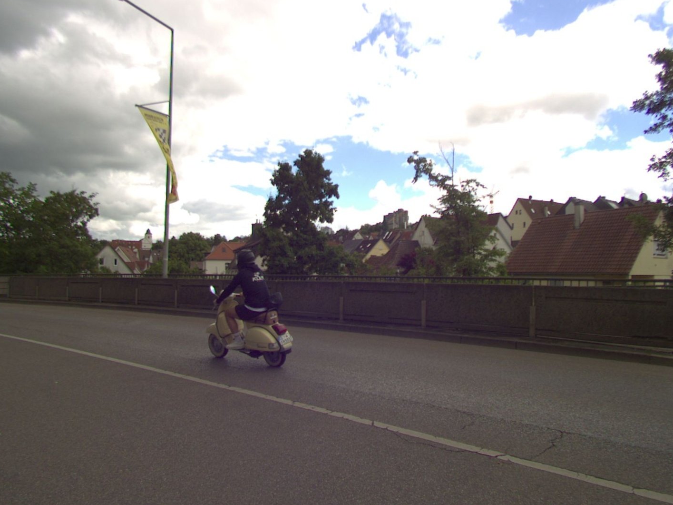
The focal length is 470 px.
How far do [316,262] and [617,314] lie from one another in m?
14.4

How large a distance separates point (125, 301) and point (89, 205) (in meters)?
19.8

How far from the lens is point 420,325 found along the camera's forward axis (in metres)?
9.69

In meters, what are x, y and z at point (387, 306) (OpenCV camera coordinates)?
(1.09, 1.13, 10.20)

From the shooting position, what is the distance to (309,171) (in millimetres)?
22355

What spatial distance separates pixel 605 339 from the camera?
300 inches

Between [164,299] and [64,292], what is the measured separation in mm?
5871

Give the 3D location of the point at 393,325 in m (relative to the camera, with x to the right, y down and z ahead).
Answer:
(1.21, 1.52, 10.15)

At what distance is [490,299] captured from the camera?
8826mm

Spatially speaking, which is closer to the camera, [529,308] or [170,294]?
[529,308]

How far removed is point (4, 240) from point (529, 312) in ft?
120

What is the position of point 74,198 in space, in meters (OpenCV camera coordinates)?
(-17.76, -3.57, 31.81)

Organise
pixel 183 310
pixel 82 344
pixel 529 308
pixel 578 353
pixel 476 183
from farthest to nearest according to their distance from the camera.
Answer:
pixel 476 183, pixel 183 310, pixel 82 344, pixel 529 308, pixel 578 353

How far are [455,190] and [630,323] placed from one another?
36.2 feet

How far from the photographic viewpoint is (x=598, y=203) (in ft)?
240

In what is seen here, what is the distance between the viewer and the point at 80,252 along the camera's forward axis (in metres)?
29.5

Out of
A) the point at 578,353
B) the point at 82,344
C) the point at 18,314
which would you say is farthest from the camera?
the point at 18,314

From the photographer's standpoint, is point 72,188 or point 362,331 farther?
point 72,188

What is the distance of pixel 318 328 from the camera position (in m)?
6.15

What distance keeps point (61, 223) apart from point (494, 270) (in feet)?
89.2

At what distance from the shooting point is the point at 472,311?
9.05 m

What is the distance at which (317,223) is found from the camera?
22192 millimetres

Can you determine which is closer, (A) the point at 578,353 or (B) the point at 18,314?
(A) the point at 578,353
